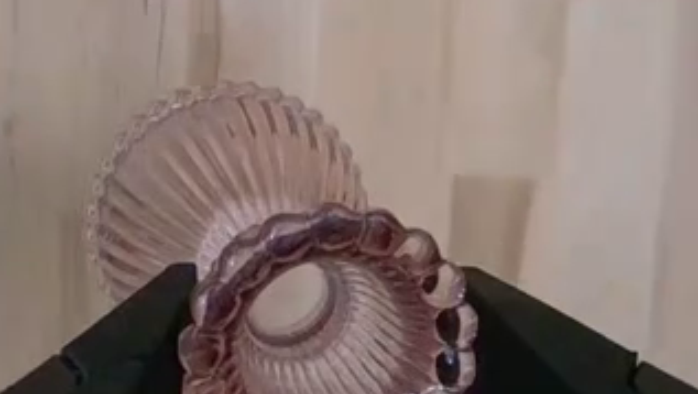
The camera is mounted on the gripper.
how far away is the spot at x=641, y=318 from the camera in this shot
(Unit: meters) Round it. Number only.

0.28

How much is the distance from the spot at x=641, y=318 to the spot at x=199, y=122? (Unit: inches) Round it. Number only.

8

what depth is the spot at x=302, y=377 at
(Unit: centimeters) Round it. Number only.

10

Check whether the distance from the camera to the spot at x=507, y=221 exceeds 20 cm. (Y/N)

Y.

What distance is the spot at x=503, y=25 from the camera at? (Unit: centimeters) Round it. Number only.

26

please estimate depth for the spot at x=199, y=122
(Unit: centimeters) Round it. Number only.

16

